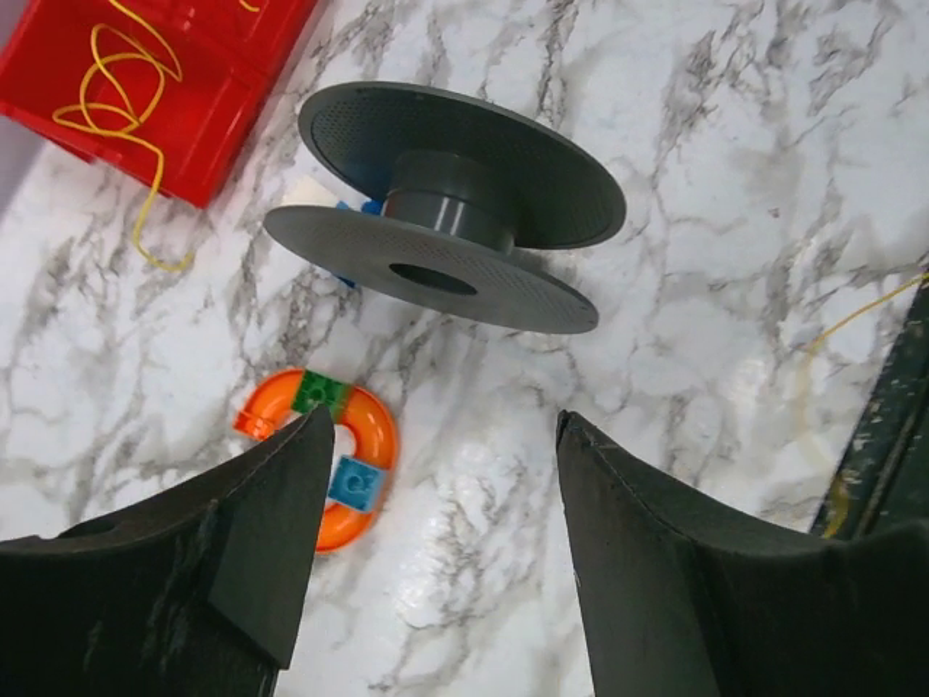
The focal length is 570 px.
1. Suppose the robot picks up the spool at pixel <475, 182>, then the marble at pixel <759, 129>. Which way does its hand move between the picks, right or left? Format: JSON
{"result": "right"}
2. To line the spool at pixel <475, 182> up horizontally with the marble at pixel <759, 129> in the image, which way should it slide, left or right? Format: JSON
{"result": "right"}
